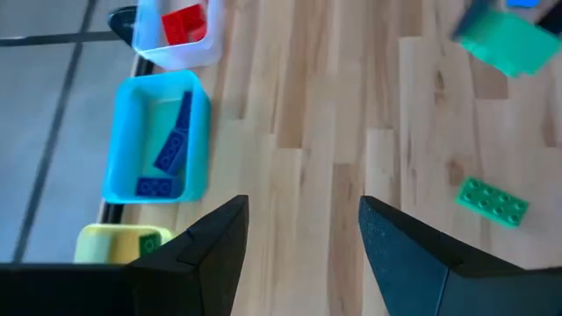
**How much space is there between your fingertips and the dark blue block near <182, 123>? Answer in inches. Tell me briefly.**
Straight-line range from the fingertips to the dark blue block near <182, 123>: 14.4 inches.

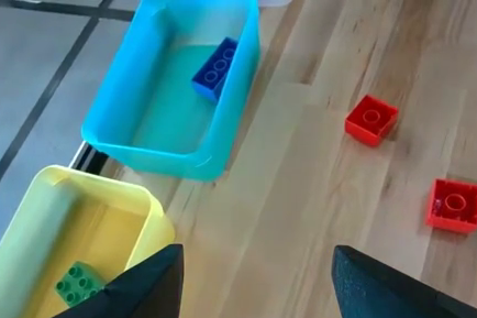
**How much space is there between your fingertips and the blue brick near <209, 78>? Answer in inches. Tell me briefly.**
Straight-line range from the fingertips to the blue brick near <209, 78>: 11.3 inches.

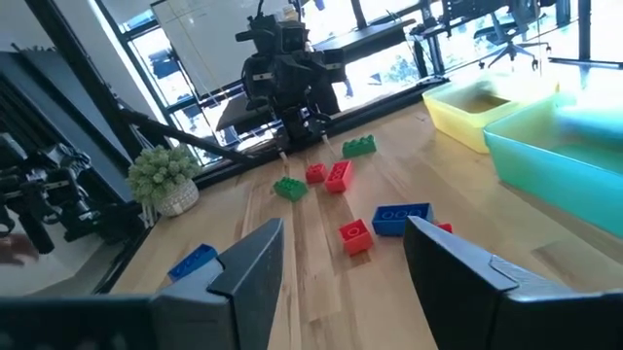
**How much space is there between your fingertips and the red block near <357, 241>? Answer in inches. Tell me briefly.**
Straight-line range from the fingertips to the red block near <357, 241>: 10.3 inches.

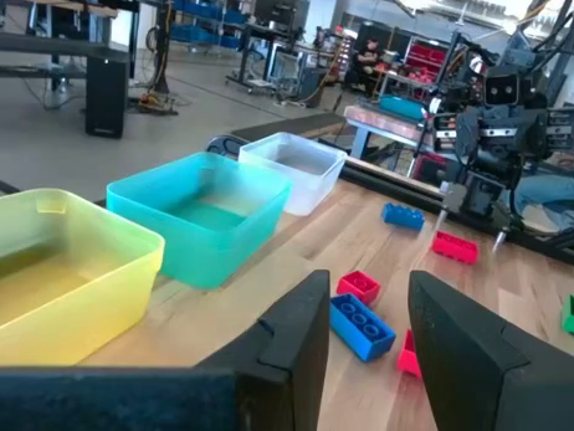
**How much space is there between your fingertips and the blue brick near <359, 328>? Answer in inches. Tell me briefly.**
Straight-line range from the fingertips to the blue brick near <359, 328>: 9.5 inches.

